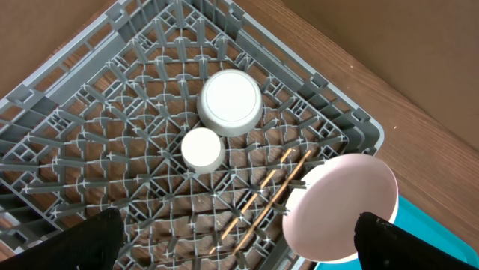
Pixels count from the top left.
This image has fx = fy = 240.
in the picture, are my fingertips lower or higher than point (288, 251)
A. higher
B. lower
A
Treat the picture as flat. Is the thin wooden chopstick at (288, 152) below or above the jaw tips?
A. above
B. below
A
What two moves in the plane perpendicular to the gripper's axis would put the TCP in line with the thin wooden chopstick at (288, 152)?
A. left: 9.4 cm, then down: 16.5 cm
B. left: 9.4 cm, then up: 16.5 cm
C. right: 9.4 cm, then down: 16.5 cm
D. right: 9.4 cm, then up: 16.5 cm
C
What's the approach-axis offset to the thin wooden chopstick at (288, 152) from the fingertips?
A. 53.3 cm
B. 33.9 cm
B
